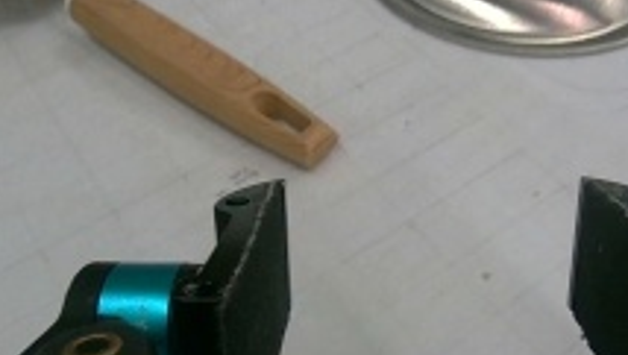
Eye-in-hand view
Q1. What's the distance between the spot at pixel (526, 318) and the spot at pixel (473, 192) (centimeters)? Roughly is fine. Use a full sentence.
A1. The estimated distance from the spot at pixel (473, 192) to the spot at pixel (526, 318) is 5 cm.

Q2. The spot at pixel (526, 318) is how far from the camera (centimeters)? Roughly is fine. Use a full sentence.
A2. Seen from the camera, the spot at pixel (526, 318) lies at a depth of 17 cm.

Q3. Find out if the spot at pixel (42, 124) is farther than 14 cm from the camera
Yes or no?
A3. yes

Q4. Say the depth of the spot at pixel (57, 168). (in centimeters) Roughly is fine. Use a full sentence.
A4. Along the camera's viewing axis, the spot at pixel (57, 168) is 22 cm out.

Q5. What's the range from the camera to the spot at pixel (195, 57) (centimeters)? Roughly is fine. Use a full sentence.
A5. The distance between the camera and the spot at pixel (195, 57) comes out to 23 cm.

Q6. Which of the spot at pixel (532, 68) and the spot at pixel (473, 192) is at the front, depth-wise? Use a full sentence.
A6. Of the spot at pixel (532, 68) and the spot at pixel (473, 192), the shallower in depth is the spot at pixel (473, 192).

